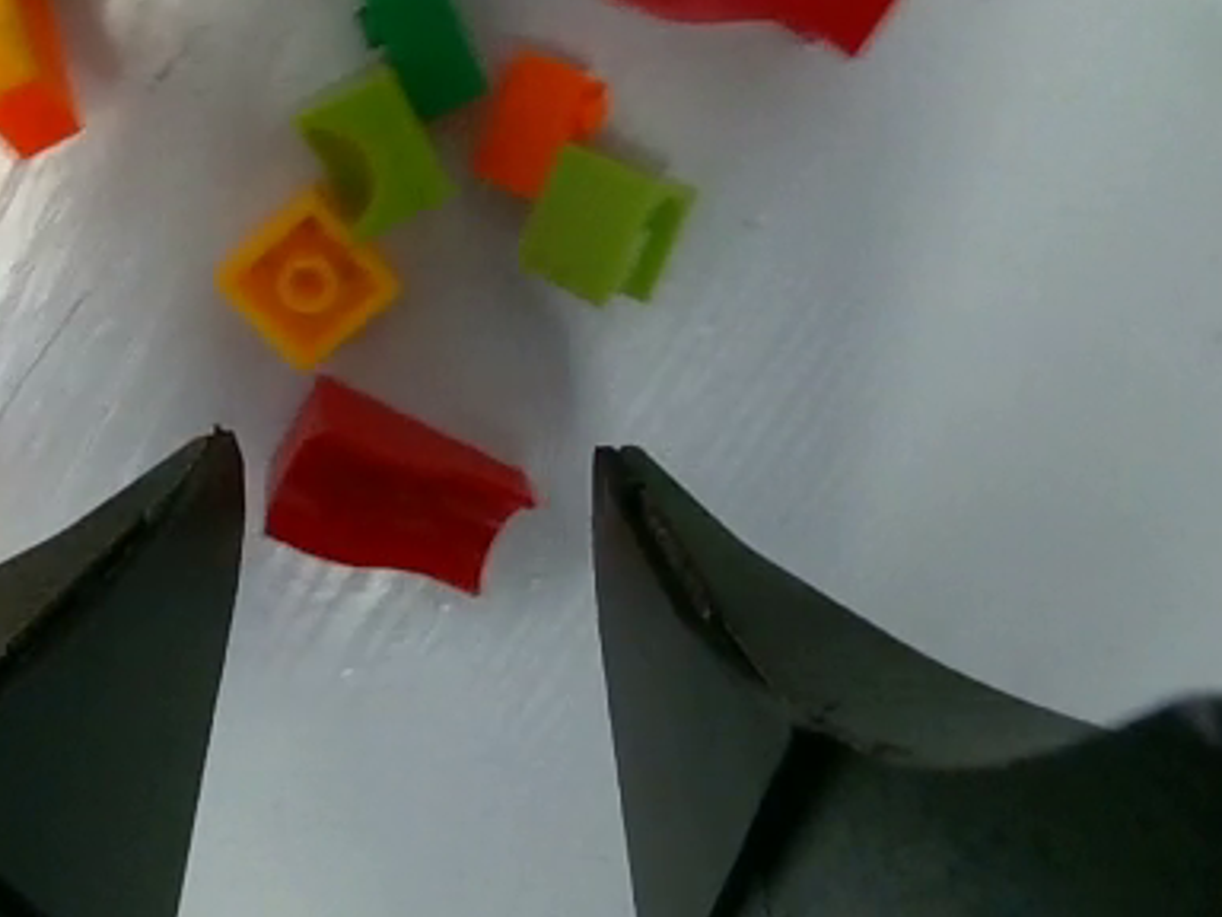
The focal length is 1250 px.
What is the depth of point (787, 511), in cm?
17.7
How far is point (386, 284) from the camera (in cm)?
14.8
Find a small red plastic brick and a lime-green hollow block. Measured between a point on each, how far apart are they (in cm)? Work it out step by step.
Small red plastic brick: at (373, 488), depth ≈ 15.4 cm
Lime-green hollow block: at (606, 224), depth ≈ 14.3 cm
Difference in the image plane ≈ 4.2 cm
Depth difference = 15.4 - 14.3 = 1.1 cm
Total distance = √(difference in the image plane² + depth difference²) = √(4.2² + 1.1²) = 4.3 cm
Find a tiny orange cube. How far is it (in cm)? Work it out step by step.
Position in the image: (310, 281)
Edge pixels: (261, 226), (351, 334)
Size in the image = √((351 - 261)² + (334 - 226)²) = 141 px
Real size ≈ 1.7 cm
Depth = focal length · real size / size in the image = 1250 · 1.7 / 141 = 15.1 cm
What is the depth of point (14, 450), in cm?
16.1
